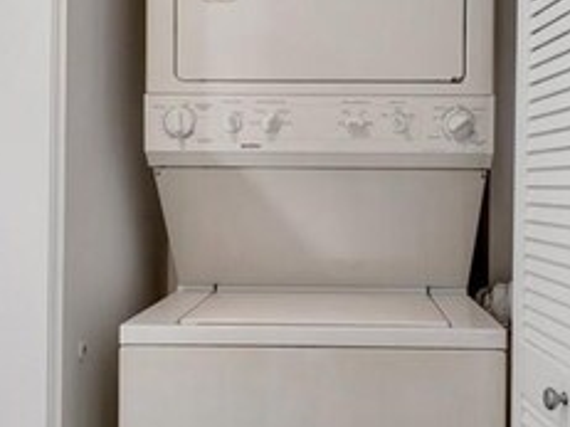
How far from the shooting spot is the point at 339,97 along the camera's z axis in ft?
6.42

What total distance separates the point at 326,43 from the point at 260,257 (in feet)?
1.92

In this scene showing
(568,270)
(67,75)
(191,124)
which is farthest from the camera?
(191,124)

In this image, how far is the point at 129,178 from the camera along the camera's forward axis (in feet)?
7.10

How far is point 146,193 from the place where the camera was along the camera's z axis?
2.33 metres

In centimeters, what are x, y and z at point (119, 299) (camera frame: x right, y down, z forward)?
(-39, 21, 208)

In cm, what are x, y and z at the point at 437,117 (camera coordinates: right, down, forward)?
(36, -22, 194)

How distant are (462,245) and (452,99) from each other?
1.35ft

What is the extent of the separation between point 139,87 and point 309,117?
537mm

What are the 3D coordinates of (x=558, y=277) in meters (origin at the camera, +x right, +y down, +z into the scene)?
(0.45, 0.10, 1.36)

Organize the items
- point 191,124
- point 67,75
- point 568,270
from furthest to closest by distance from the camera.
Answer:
point 191,124 → point 67,75 → point 568,270

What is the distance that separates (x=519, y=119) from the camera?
1.57m

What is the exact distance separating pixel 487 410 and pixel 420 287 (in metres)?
0.58

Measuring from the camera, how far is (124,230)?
212cm

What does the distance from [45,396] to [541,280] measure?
3.05ft

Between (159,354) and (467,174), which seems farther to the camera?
(467,174)

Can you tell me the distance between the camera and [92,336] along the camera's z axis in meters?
1.85

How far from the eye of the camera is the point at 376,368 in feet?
5.50

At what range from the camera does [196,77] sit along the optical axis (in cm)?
199

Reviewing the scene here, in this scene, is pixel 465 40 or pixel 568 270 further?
pixel 465 40

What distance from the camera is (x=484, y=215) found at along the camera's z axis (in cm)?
228

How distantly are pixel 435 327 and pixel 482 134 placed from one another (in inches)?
19.5
